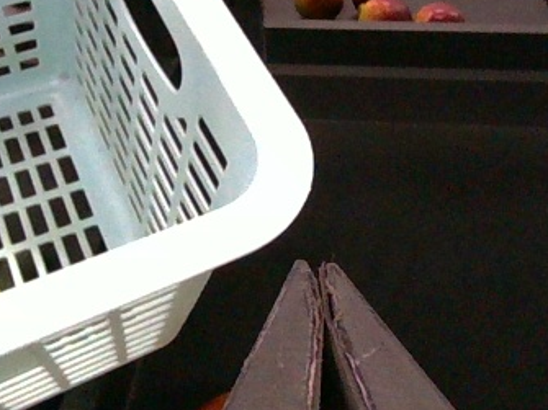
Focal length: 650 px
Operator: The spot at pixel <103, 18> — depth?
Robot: approx. 0.312m
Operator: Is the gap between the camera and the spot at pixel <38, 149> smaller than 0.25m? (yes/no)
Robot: no
